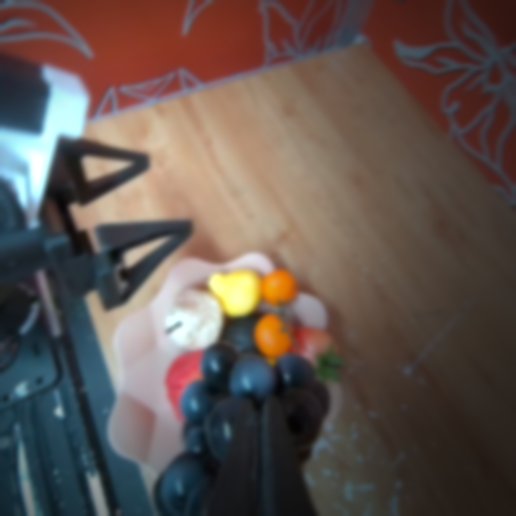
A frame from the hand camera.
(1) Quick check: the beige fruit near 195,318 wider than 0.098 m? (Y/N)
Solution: N
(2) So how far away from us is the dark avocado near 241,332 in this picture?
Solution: Approximately 0.371 m.
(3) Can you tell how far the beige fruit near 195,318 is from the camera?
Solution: That's 0.331 m.
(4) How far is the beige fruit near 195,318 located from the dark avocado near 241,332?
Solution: roughly 0.065 m
